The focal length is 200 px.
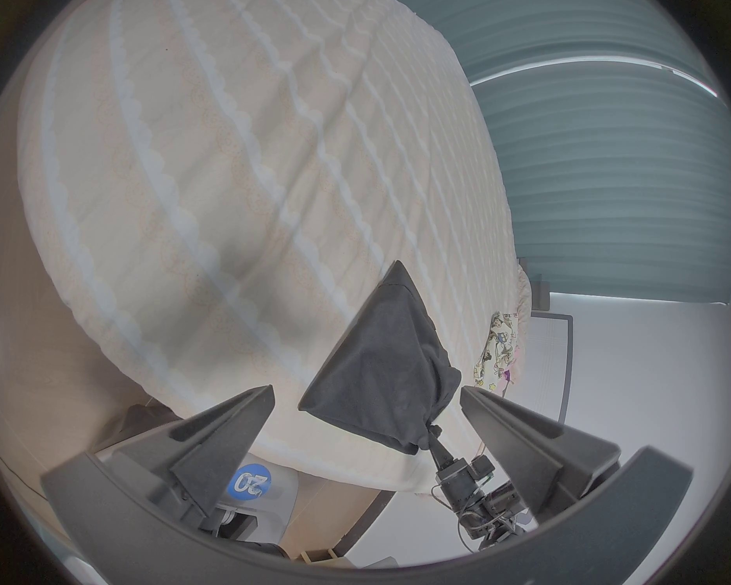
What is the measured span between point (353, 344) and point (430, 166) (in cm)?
33.4

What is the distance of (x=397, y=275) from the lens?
254 mm

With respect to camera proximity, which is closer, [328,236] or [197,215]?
[197,215]

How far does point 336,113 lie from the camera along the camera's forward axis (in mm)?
180

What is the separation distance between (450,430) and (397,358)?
45.2 cm

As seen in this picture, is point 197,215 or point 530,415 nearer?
point 530,415

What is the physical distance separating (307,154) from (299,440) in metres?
0.281

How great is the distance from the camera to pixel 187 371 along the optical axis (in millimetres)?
111

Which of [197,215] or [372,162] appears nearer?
[197,215]

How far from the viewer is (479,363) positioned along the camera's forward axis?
577 mm

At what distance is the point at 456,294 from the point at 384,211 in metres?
0.267

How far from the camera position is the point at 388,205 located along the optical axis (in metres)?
0.250

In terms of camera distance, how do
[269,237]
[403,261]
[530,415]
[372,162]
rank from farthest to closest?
[403,261]
[372,162]
[269,237]
[530,415]

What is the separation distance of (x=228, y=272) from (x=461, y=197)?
50.1cm

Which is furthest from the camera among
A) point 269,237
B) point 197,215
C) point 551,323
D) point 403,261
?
point 551,323

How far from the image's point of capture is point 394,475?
0.307m

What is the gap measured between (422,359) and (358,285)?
0.147m

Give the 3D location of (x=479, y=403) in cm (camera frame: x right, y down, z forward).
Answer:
(4.7, 4.6, 7.1)

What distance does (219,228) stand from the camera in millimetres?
123

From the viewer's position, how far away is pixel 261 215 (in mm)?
144

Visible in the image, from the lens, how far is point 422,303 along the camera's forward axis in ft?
0.948

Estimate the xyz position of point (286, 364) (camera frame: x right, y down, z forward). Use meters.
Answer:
(-0.070, 0.063, 0.165)

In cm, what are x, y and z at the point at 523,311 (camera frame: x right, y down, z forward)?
(99.6, 12.0, 107.6)
